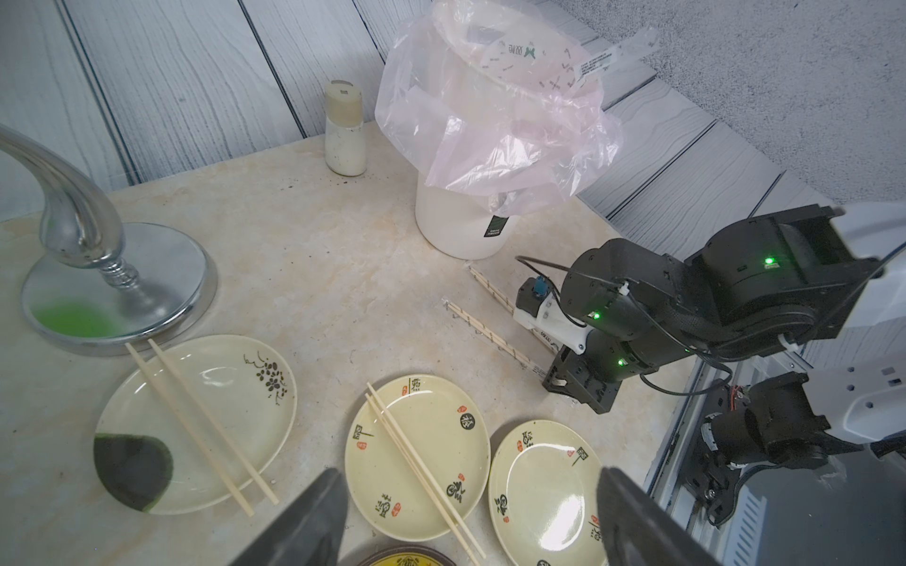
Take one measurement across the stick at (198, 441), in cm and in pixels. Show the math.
Real span ≈ 19.4 cm
Edges: (126, 344), (253, 515)
Span in pixels = sqrt((253 - 126)^2 + (515 - 344)^2) = 213 px
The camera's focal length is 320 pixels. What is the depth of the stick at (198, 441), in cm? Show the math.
Depth = focal length * real span / span in pixels = 320 * 19.4 / 213 = 29.1 cm
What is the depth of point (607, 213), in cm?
71.7
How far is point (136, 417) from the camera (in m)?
0.282
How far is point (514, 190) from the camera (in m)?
0.320
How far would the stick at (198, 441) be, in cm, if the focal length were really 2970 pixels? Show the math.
Depth = focal length * real span / span in pixels = 2970 * 19.4 / 213 = 270.5 cm
